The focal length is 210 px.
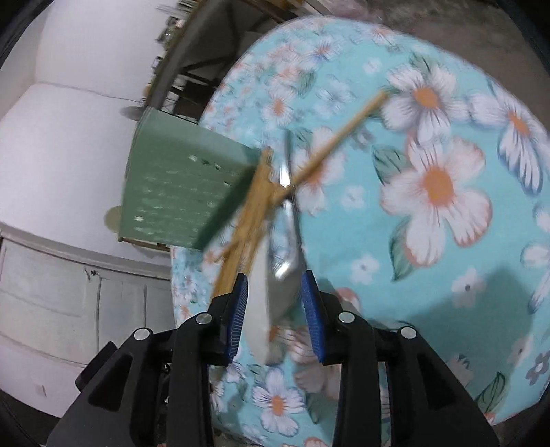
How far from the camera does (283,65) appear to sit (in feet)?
0.757

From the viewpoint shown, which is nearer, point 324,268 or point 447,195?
point 447,195

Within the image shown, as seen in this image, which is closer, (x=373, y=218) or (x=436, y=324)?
(x=436, y=324)

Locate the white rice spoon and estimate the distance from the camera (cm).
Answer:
[258,309], 18.0 cm

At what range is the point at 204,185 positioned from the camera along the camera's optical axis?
8.80 inches

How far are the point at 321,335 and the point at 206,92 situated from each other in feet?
6.307

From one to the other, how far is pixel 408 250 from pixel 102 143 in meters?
2.124

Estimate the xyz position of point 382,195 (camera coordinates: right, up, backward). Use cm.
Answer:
(6.4, 1.8, -11.0)

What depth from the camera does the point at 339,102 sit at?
0.148m

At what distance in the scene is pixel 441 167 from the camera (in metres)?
0.081

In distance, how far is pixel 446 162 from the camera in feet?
0.259

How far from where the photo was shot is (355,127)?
0.435 ft

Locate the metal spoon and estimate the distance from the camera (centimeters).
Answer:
(291, 240), 16.4 centimeters

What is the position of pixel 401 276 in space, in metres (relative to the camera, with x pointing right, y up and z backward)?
(0.066, -0.025, -0.092)

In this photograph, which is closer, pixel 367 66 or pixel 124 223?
pixel 367 66

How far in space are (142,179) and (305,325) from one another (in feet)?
0.673

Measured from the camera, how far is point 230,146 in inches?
8.64

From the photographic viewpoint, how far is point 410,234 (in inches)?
3.64

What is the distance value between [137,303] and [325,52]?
1803 mm
